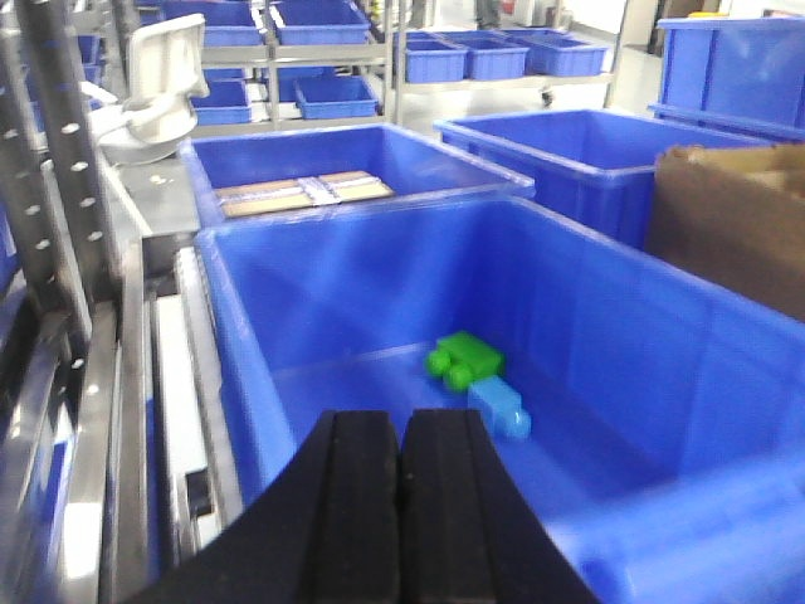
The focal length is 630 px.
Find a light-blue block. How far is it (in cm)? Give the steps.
Location: (498, 403)
Edge pixels: (478, 382), (524, 437)
Size in pixels = sqrt((524 - 478)**2 + (437 - 382)**2) = 72 px
Actual size ~ 6.3 cm
Depth = focal length * actual size / size in pixels = 630 * 6.3 / 72 = 55.1 cm
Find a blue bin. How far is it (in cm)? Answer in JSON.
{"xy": [418, 166], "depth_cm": 93.4}
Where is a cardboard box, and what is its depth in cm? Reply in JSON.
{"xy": [727, 214], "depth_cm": 62.5}
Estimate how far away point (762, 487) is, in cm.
25.7
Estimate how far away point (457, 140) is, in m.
1.02
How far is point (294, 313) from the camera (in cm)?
59.9
